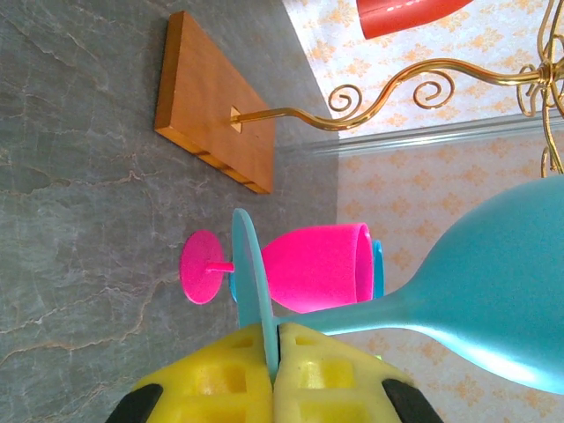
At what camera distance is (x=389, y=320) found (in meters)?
0.110

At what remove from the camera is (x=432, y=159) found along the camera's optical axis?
935mm

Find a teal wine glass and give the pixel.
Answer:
(502, 291)

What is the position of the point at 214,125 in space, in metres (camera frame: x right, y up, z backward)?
(-0.065, 0.089, -0.357)

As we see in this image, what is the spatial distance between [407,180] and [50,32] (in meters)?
0.878

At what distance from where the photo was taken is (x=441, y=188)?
35.41 inches

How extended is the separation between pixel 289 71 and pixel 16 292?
1.853 feet

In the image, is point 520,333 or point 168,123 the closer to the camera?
point 520,333

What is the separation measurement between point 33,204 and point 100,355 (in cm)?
11.4

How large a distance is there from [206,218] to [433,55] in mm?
627

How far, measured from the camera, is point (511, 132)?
872 mm

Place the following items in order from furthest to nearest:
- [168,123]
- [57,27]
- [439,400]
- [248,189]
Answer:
[439,400], [248,189], [168,123], [57,27]

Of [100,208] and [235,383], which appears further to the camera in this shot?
[100,208]

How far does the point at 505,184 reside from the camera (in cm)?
84.4

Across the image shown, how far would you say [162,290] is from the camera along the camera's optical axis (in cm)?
30.4

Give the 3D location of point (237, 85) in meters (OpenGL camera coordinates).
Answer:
(-0.047, 0.149, -0.405)

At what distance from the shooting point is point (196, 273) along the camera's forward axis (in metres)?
0.346

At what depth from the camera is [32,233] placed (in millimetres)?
205
